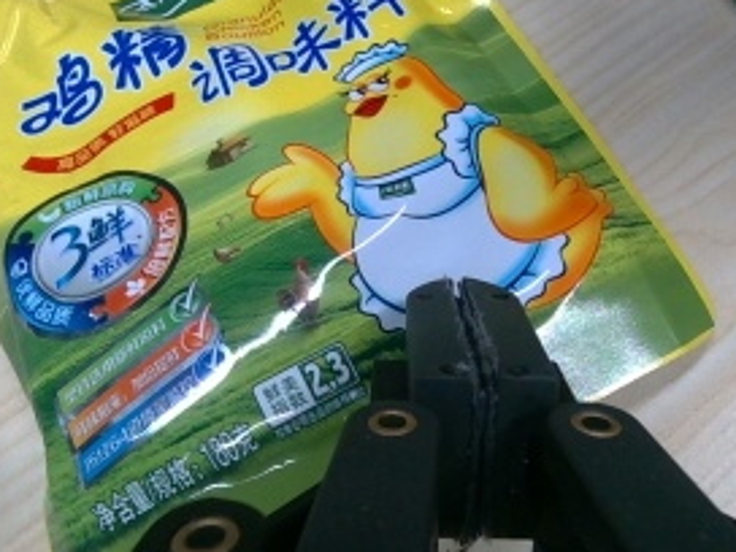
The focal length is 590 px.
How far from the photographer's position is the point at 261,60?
152 millimetres

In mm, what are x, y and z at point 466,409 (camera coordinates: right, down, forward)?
(13, 17, 75)

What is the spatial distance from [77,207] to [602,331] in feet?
0.387

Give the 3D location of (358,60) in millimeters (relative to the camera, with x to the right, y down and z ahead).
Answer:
(-2, -53, 146)

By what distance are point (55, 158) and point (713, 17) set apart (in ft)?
0.581

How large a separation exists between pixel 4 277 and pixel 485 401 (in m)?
0.112

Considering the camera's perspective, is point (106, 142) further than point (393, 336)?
Yes

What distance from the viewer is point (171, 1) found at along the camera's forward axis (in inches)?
6.71

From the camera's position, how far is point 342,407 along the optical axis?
0.107 meters

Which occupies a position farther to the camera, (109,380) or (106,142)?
(106,142)

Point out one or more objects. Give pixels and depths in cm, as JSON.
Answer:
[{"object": "yellow pouch", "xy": [236, 239], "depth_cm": 12.3}]

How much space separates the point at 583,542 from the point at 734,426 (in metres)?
0.076

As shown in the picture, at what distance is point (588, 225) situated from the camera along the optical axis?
120 millimetres

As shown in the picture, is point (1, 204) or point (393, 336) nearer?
point (393, 336)

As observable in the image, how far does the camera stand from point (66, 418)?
4.53 inches

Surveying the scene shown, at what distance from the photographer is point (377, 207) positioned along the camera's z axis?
0.401ft

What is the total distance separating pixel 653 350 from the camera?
4.47 inches

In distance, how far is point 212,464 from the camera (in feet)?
0.352
